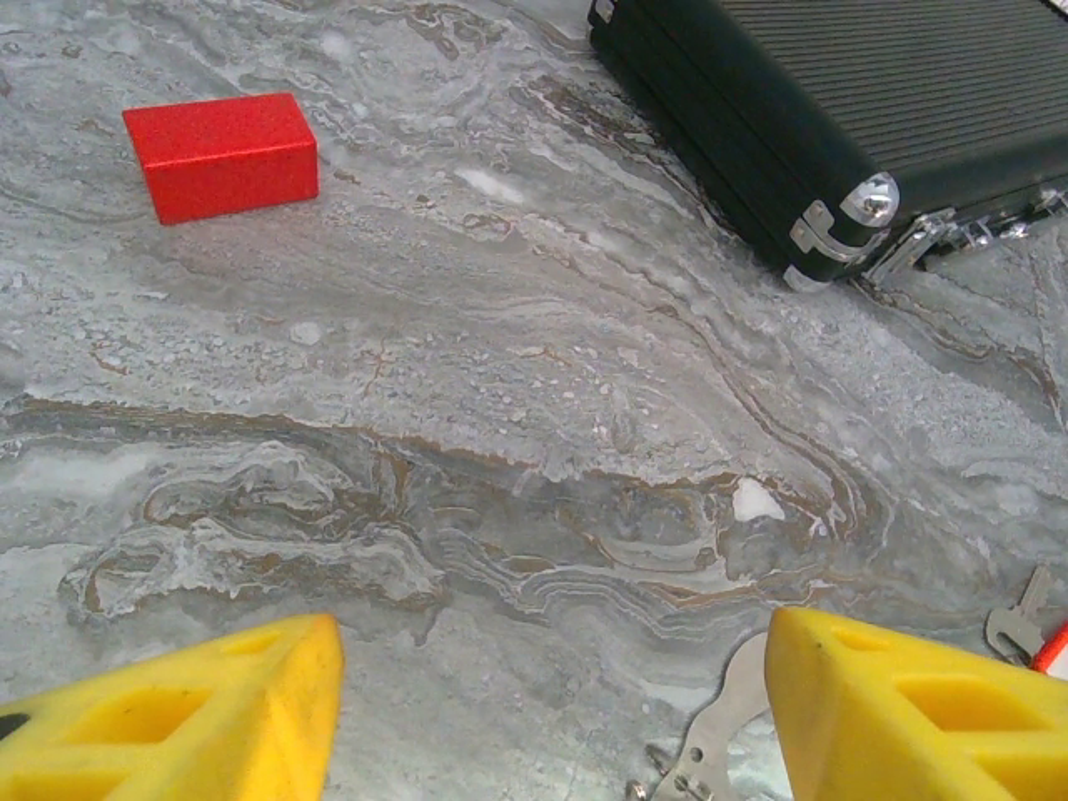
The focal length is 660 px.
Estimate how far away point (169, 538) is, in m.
0.192
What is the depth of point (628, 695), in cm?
20.4
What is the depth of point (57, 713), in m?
0.065
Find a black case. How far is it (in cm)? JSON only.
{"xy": [865, 134], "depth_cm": 27.0}
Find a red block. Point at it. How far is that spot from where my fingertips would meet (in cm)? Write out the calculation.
Where the fingertips would meet: at (551, 647), depth ≈ 9.3 cm
Red block: at (236, 154), depth ≈ 23.3 cm
Forward = object depth - fingertip depth = 23.3 - 9.3 = 14.0 cm
Right of the fingertips ≈ -11.1 cm
Down from the fingertips ≈ -12.4 cm
Total distance = √(forward² + right² + down²) = √(14.0² + (-11.1)² + (-12.4)²) = 21.7 cm
